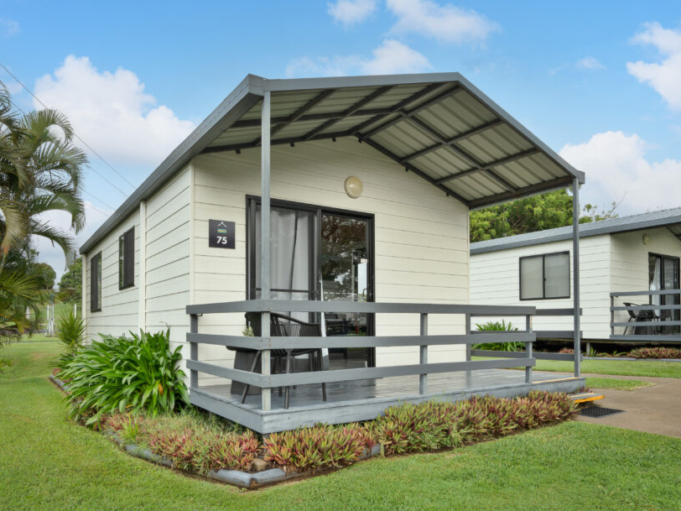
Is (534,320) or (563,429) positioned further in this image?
(534,320)

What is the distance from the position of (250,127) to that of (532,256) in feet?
35.5

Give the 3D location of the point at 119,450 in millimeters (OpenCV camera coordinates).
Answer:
(-1976, 1740, 4719)

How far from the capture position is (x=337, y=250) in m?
6.76

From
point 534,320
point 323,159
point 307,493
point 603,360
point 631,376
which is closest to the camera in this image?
point 307,493

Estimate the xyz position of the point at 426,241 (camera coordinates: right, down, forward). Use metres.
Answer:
(1.23, -0.20, 7.63)

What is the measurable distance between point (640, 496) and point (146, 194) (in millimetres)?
6405

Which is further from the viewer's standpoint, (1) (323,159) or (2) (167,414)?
(1) (323,159)

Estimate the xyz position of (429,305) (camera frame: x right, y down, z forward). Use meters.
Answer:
(0.85, 0.48, 5.06)

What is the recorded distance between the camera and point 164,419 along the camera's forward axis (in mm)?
5024

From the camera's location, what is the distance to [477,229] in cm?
2750

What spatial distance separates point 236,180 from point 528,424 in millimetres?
4006

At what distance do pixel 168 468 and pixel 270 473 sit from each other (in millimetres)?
929

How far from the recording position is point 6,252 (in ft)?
32.5

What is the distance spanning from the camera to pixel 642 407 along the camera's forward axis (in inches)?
244

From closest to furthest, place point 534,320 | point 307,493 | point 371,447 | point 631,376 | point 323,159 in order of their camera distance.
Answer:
point 307,493, point 371,447, point 323,159, point 631,376, point 534,320

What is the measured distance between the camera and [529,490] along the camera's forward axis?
11.7ft

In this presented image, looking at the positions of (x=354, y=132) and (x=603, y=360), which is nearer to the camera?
(x=354, y=132)

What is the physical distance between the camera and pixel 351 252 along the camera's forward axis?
272 inches

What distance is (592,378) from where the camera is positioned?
868 cm

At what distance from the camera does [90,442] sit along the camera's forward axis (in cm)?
495

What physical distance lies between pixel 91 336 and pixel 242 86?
1055cm

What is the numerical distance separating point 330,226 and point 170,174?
203 cm
